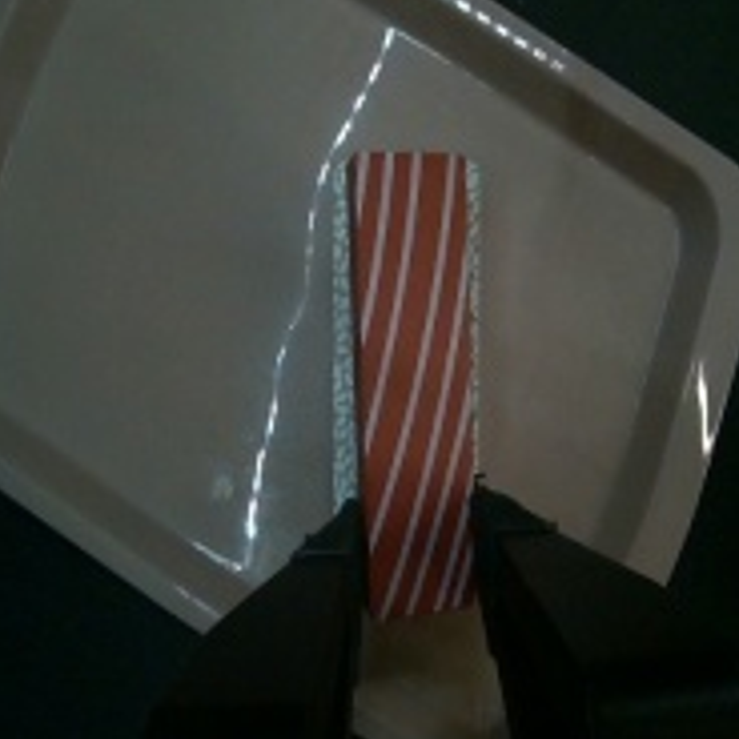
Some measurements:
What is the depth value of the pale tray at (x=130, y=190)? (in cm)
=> 18.6
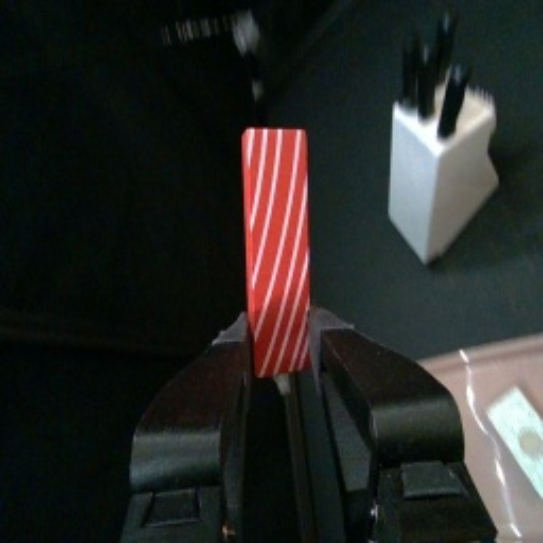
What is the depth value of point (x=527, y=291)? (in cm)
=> 35.9
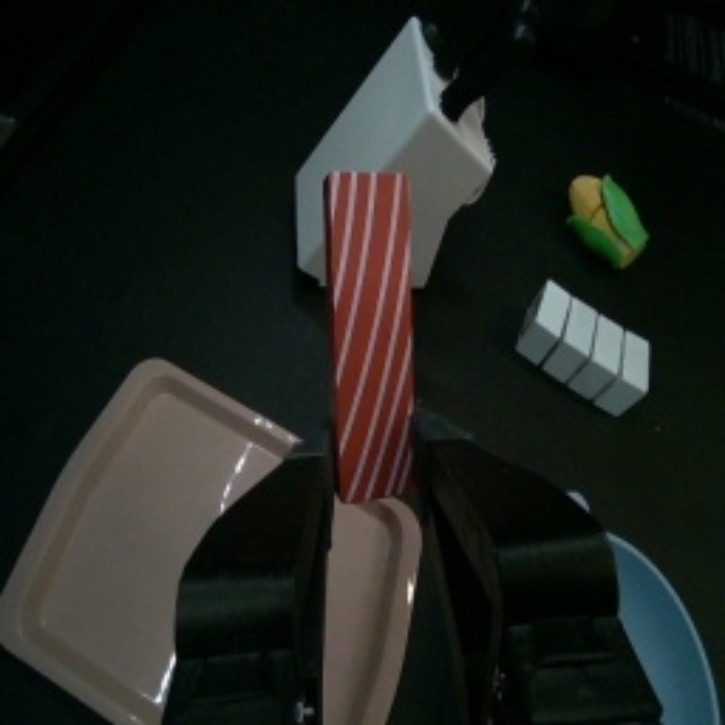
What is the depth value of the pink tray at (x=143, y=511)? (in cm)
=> 27.3
